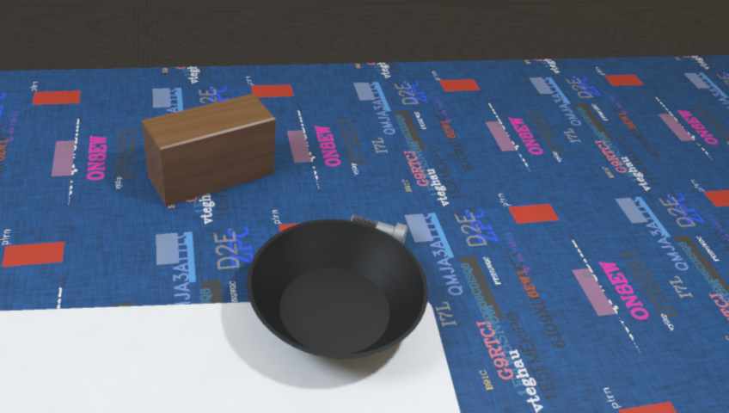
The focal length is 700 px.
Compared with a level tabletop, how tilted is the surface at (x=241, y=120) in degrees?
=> 0 deg
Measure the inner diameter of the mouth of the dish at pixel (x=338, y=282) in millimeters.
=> 123 millimetres
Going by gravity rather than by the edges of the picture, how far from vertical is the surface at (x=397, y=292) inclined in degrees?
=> 37 deg
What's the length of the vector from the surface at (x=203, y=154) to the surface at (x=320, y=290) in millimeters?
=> 147 millimetres
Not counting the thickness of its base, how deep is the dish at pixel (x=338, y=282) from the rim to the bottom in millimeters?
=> 30 millimetres
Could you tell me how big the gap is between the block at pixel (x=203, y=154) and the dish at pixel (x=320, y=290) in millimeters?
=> 93 millimetres
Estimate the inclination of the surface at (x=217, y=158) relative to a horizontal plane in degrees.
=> 90 deg
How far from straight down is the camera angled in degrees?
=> 48 deg
